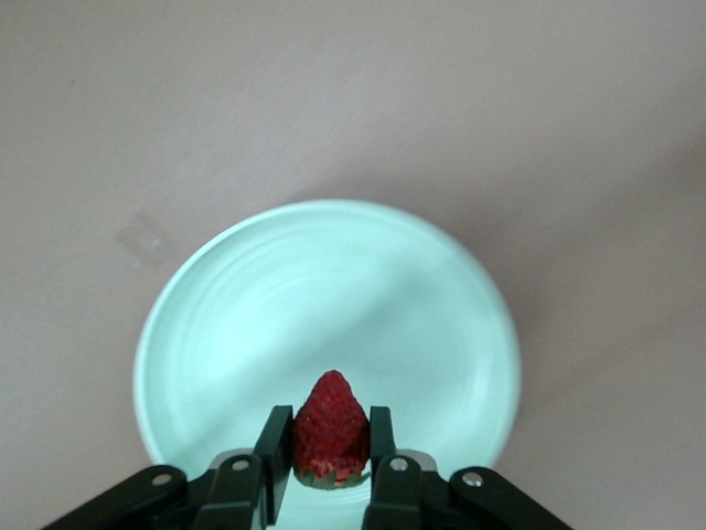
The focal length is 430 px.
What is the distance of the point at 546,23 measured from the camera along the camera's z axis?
0.226 m

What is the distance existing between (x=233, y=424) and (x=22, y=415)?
117 mm

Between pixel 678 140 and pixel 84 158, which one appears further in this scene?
pixel 678 140

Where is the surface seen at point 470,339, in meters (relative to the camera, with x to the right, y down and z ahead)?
(0.063, 0.038, 0.236)

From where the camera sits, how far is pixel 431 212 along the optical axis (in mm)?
237

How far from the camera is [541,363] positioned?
0.255 meters

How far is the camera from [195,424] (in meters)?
0.236

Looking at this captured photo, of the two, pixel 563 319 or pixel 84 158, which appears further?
pixel 563 319

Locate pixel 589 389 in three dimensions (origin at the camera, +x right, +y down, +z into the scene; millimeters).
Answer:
(143, 73, 260)

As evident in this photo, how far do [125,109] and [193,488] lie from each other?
7.47 inches

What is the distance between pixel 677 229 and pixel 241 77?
0.857 feet

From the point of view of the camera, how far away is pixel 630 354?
25.9cm

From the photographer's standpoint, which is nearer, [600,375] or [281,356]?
[281,356]

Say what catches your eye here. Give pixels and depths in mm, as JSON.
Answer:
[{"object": "mint-green plate", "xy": [221, 320], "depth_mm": 231}, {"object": "strawberry", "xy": [329, 432], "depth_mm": 144}]

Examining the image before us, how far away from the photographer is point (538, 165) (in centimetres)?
23.7

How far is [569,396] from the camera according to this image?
0.853 feet

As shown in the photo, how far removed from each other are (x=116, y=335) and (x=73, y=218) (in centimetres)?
6.6

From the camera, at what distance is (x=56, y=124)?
216 mm
